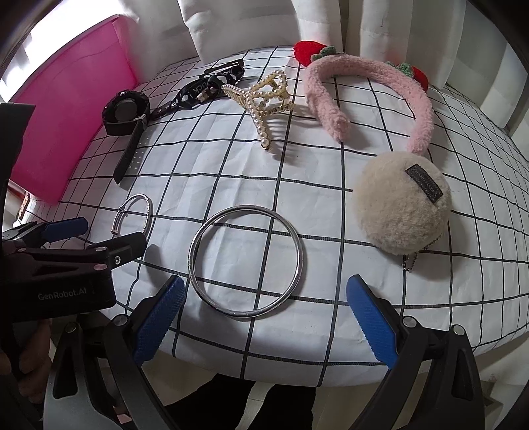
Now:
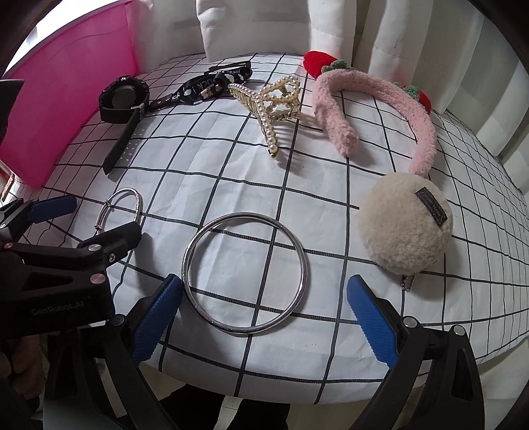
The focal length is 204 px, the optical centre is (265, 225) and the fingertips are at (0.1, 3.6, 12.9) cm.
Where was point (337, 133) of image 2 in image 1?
[328, 119]
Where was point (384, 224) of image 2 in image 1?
[373, 204]
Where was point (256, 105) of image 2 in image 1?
[247, 103]
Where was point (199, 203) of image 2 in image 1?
[202, 201]
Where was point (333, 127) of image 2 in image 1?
[323, 114]
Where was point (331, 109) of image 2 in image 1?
[320, 96]
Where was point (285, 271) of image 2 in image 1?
[283, 257]
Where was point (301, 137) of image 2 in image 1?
[294, 127]
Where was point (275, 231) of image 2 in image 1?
[272, 220]
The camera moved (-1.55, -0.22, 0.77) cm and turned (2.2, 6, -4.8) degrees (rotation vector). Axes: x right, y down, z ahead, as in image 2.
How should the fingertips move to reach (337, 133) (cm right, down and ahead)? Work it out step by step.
Match in image 1: (328, 119)
Lens distortion: noticeable, but triangulation still works here
Corrected for the turn = (328, 119) rotated by (-2.2, -6, 4.8) degrees = (312, 136)
Parallax in x = 312 - 337 = -25 px
Pixels from centre = 312 - 265 = 47 px
Depth = (focal length · move right - pixels from centre · move ahead) / parallax = (204 · (-1.55) - 47 · 0.77) / (-25) = (-316.2 - 36.19) / (-25) = -352.39 / (-25) = 14.1 cm
Right of the camera ≈ 5.7 cm
Down from the camera ≈ -7.2 cm
From the fingertips = (right, down, depth) - fingertips = (5.7, -7.2, 14.1) - (0.1, 3.6, 12.9) = (5.6, -10.8, 1.2) cm
Would the fingertips close on that exact spot? no
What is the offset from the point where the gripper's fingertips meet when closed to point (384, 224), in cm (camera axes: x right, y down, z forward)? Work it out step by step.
Match in image 1: (373, 204)
Lens distortion: too large to triangulate
Depth by eye ≈ 9.4 cm
Right of the camera ≈ 6.2 cm
Down from the camera ≈ 0.0 cm
From the fingertips = (right, down, depth) - fingertips = (6.2, 0.0, 9.4) - (0.1, 3.6, 12.9) = (6.1, -3.6, -3.5) cm
Would the fingertips close on that exact spot? no
